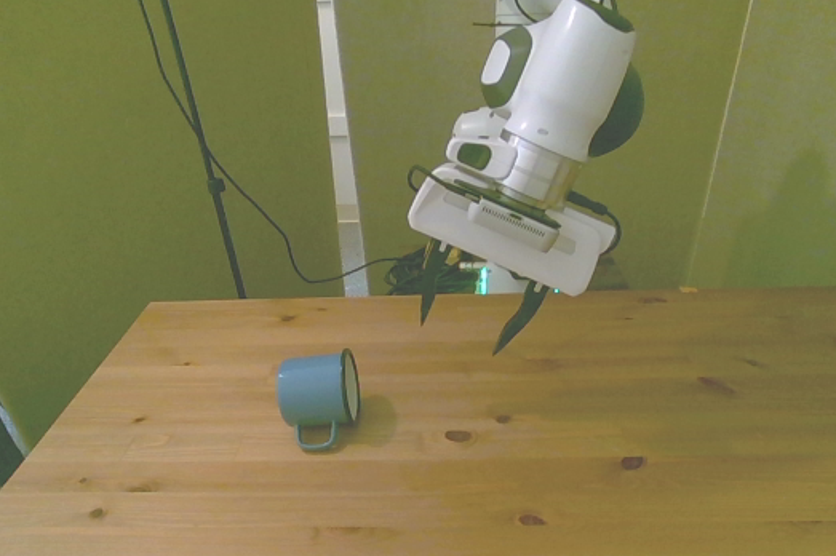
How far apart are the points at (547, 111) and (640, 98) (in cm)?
15.5
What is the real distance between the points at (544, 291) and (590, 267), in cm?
5.3
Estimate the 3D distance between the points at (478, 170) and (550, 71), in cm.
10.7
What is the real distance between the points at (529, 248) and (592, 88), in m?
0.16
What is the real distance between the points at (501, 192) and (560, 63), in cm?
12.7
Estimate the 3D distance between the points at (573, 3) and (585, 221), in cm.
19.3
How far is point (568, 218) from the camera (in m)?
0.62
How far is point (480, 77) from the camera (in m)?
0.67
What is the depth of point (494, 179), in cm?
60.1
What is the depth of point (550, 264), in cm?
64.1
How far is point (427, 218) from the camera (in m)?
0.64
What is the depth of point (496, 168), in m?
0.60
